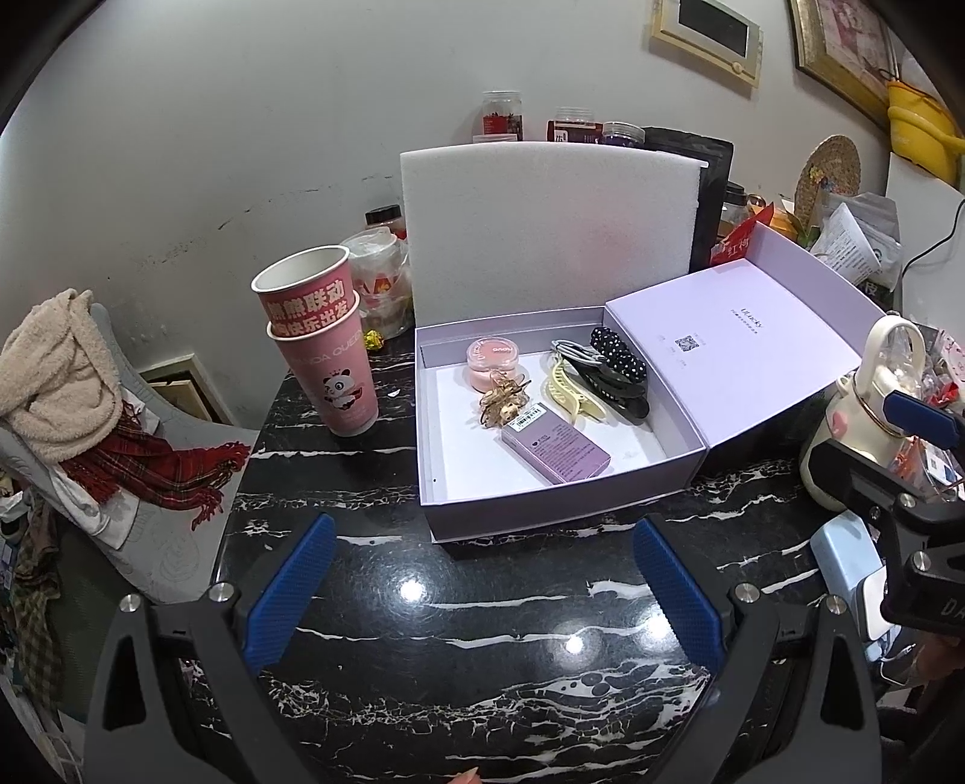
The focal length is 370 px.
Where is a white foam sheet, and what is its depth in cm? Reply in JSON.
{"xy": [520, 227], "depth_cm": 37.5}
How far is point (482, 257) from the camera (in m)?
0.401
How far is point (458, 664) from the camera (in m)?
0.207
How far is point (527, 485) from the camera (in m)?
0.307
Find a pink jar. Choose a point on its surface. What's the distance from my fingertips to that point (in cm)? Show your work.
Where the fingertips would meet: at (480, 504), depth: about 13.1 cm
Pink jar: at (487, 355), depth: about 38.4 cm
Ahead = object depth - fingertip depth = 38.4 - 13.1 = 25.3 cm
Right of the fingertips: about 0.7 cm
Down from the fingertips: about -9.0 cm
Distance = sqrt(ahead^2 + right^2 + down^2) = sqrt(25.3^2 + 0.7^2 + (-9.0)^2) = 26.9 cm
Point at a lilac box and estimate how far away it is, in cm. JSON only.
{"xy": [735, 341], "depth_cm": 29.4}
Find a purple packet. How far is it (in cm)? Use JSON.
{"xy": [541, 436], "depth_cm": 32.2}
